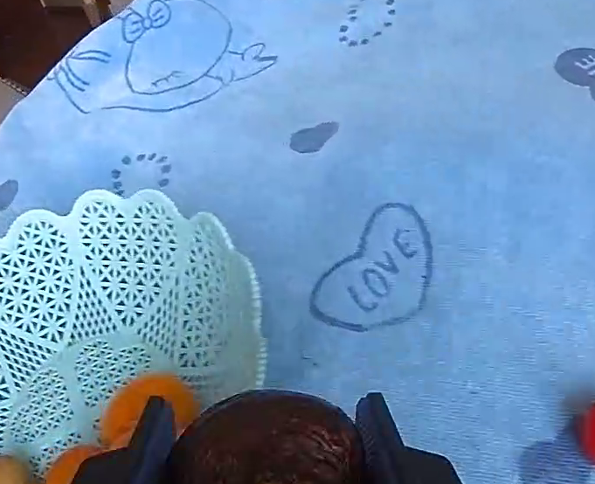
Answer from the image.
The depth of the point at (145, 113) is 40 cm.
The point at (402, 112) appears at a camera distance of 35 cm.
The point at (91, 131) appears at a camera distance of 38 cm.
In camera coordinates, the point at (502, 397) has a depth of 20 cm.
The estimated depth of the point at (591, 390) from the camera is 19 cm.
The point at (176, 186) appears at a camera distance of 35 cm.
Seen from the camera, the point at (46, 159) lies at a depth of 36 cm.
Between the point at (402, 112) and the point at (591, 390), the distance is 22 cm.
